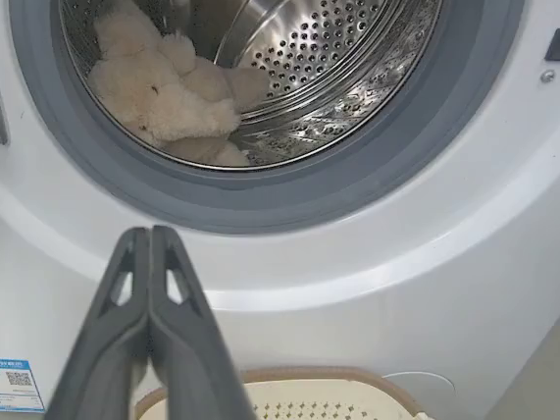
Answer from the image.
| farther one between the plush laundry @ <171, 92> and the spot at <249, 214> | the plush laundry @ <171, 92> |
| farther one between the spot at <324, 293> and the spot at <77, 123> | the spot at <324, 293> |
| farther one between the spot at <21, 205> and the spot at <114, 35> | the spot at <114, 35> |
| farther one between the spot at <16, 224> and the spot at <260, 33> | the spot at <260, 33> |
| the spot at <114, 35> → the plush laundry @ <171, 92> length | 3 in |
